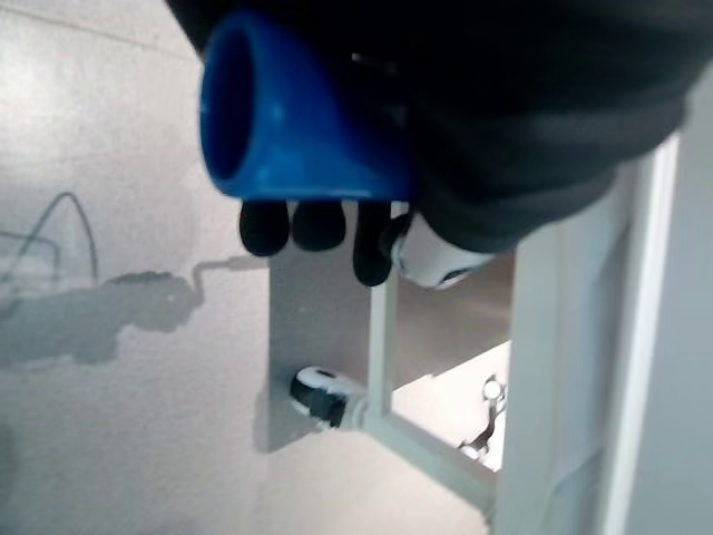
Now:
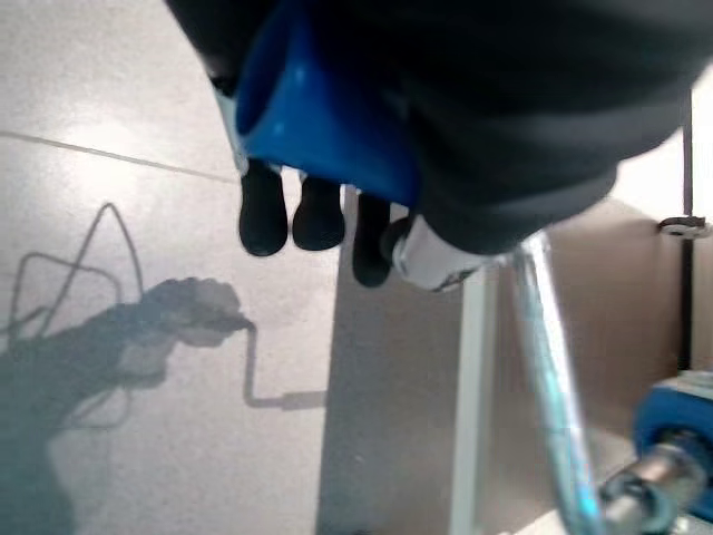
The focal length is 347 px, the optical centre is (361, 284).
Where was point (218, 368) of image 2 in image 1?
[164, 227]
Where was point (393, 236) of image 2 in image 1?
on the gripper
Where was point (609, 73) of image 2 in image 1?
on the gripper
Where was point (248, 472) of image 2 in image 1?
[206, 315]
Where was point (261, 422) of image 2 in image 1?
[211, 276]
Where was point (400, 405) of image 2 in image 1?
[336, 269]
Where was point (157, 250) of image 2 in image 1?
[85, 111]
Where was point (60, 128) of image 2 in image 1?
out of view
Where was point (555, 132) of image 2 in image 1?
on the gripper
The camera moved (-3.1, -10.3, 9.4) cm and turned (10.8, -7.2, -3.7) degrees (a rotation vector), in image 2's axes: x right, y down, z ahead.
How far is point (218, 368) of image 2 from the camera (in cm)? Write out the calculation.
Match in image 1: (164, 227)
Lens distortion: small
Without the rotation = (164, 227) rotated by (-10.8, 7.2, 3.7) degrees = (222, 284)
Shift in y = 284 − 368 = -84 px
Pixels from centre = 284 − 284 = 0 px
Depth = (focal length × move down − pixels from centre × move ahead) / shift = (347 × (-10.3) − 0 × 9.4) / (-84) = (-3574.1 − 0) / (-84) = -3574.1 / (-84) = 42.5 cm
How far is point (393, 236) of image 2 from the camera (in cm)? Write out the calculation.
Match in image 1: it moves with the camera, so can't triangulate
Depth ≈ 11.7 cm
